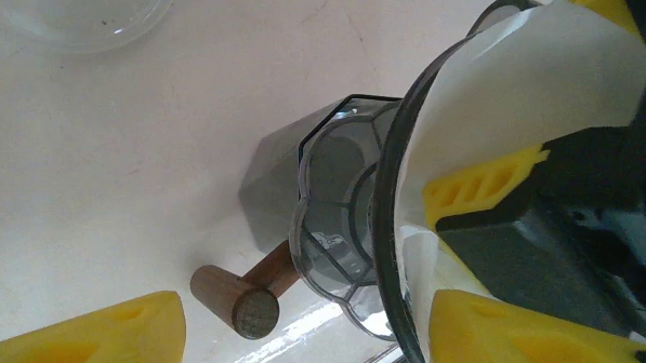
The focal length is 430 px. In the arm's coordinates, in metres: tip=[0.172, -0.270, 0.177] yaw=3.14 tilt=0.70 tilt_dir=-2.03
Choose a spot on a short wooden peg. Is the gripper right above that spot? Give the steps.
Short wooden peg: pixel (237, 300)
Spot straight below the gripper: (230, 271)
Gap right in the picture ~ -0.001 m
Gap up in the picture ~ -0.008 m
Picture right, in the arm's axes = (cos(yaw), sin(yaw)) = (cos(3.14), sin(3.14)) = (-1.000, 0.002)
Picture up, in the arm's axes = (-sin(yaw), cos(yaw)) = (-0.002, -1.000)
Move = gap right * picture right + gap up * picture up = -0.001 * (-1.000, 0.002) + (-0.008) * (-0.002, -1.000) = (0.001, 0.008) m
Goal = tip + move = (0.172, -0.270) + (0.001, 0.008) = (0.173, -0.262) m
Length of the move = sqrt(0.001**2 + 0.008**2) = 0.008 m
Lined up (within 0.02 m)? 0.008 < 0.02, so yes
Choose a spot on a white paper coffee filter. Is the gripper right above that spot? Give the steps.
White paper coffee filter: pixel (543, 79)
Spot straight below the gripper: (230, 271)
Gap right in the picture ~ 0.062 m
Gap up in the picture ~ 0.055 m
Picture right, in the arm's axes = (cos(yaw), sin(yaw)) = (cos(3.14), sin(3.14)) = (-1.000, 0.002)
Picture up, in the arm's axes = (-sin(yaw), cos(yaw)) = (-0.002, -1.000)
Move = gap right * picture right + gap up * picture up = 0.062 * (-1.000, 0.002) + 0.055 * (-0.002, -1.000) = (-0.062, -0.055) m
Goal = tip + move = (0.172, -0.270) + (-0.062, -0.055) = (0.110, -0.325) m
Length of the move = sqrt((-0.062)**2 + (-0.055)**2) = 0.083 m
Lined up (within 0.02 m)? 0.083 >= 0.02, so no
